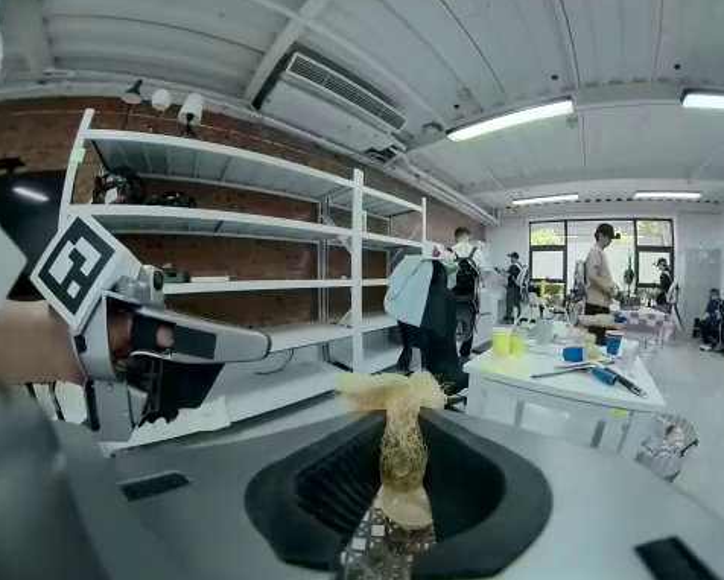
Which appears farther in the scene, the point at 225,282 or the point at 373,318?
the point at 373,318

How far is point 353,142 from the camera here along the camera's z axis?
7.708 feet

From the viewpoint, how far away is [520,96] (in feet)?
5.03

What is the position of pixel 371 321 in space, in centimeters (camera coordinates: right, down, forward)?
(9.6, 32.5, 232.3)

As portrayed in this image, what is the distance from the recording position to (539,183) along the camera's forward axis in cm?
289.8

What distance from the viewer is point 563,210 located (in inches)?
140.72

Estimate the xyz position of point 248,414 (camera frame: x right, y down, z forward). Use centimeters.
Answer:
(-77.8, 81.3, 138.3)

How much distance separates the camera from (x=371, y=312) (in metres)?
2.80

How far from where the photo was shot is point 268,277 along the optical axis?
215.9 centimetres

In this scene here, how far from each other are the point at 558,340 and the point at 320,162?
2.67 meters

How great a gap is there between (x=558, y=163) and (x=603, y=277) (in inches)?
82.77

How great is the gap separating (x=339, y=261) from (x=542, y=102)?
2472 mm

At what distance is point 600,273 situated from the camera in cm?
157.1

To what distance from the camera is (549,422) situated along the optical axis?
3.895 ft

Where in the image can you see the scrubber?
(393, 422)

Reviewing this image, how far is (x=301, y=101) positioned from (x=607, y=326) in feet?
8.71

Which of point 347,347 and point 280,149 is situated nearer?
point 280,149
